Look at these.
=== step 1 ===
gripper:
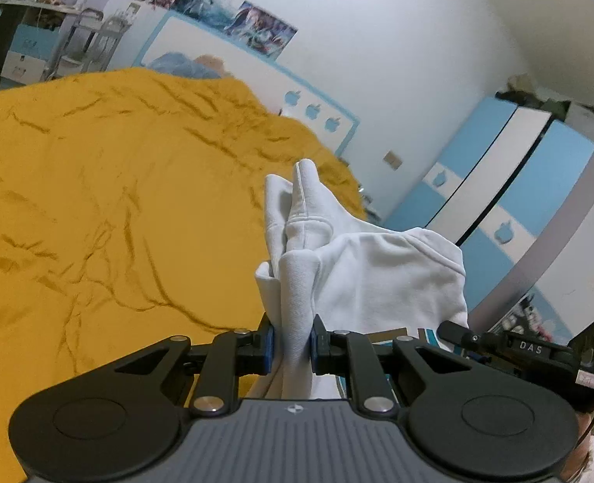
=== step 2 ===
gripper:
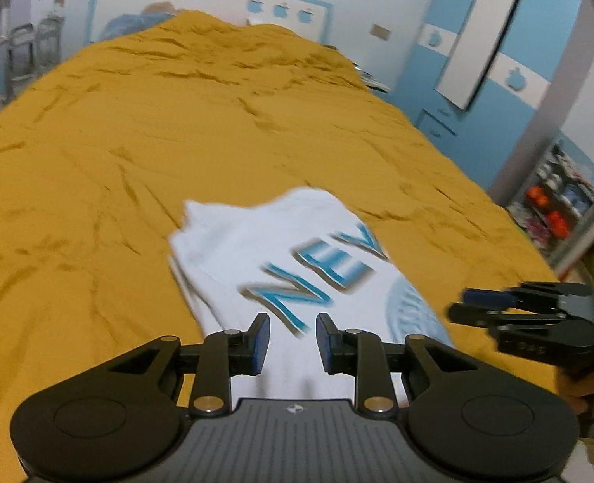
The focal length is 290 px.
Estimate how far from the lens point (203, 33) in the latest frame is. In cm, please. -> I'd estimate 108.3cm.
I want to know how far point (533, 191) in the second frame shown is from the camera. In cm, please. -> Point (533, 191) in the second frame shown sits about 136.2cm away.
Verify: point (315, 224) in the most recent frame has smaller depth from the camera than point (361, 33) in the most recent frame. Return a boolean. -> true
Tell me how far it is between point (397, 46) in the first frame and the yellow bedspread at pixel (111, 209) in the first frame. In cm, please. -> Close to 216.3cm.
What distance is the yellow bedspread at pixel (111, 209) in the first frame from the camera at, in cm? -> I'd estimate 40.4cm.
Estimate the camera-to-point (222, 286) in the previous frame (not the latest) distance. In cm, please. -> Around 43.9cm.
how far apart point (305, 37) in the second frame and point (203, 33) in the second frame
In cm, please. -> Just about 81.2cm.
